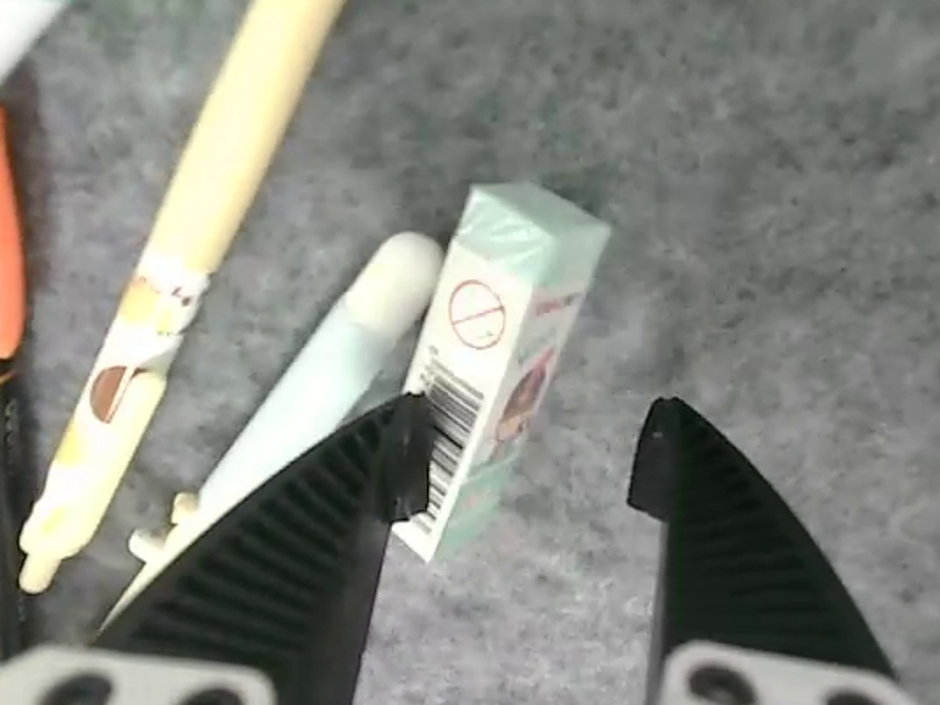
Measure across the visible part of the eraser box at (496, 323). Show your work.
True span ≈ 6.3 cm
Endpoints: (409, 547), (548, 191)
Apparent span = √((548 - 409)² + (547 - 191)²) = 382 px
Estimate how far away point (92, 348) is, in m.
0.134
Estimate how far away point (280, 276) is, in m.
0.128
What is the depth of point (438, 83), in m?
0.116
